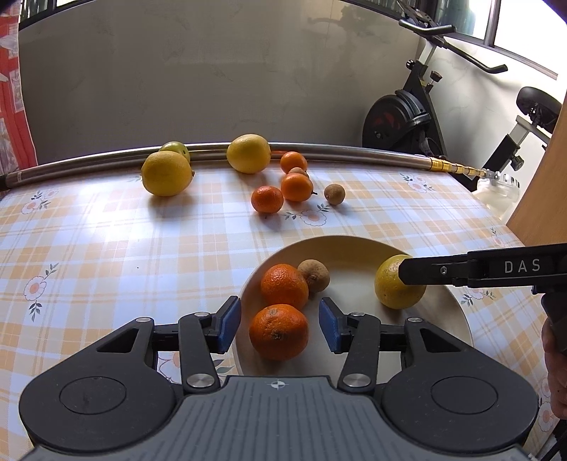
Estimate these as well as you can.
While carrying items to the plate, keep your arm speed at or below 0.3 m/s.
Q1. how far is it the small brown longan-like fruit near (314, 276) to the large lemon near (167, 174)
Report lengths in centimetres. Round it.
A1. about 20 cm

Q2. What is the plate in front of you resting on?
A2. The plate is resting on a table covered with a checked floral cloth.

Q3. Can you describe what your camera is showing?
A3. Your black gripper fingers are over a beige plate holding round orange, yellow and brown items, with more of them on a checked floral tablecloth behind it.

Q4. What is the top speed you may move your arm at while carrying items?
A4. 0.3 m/s

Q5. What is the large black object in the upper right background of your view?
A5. It is an exercise bike.

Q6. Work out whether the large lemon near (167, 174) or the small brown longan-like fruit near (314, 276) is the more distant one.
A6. the large lemon

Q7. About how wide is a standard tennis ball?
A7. A standard tennis ball is about 6.7 centimetres wide.

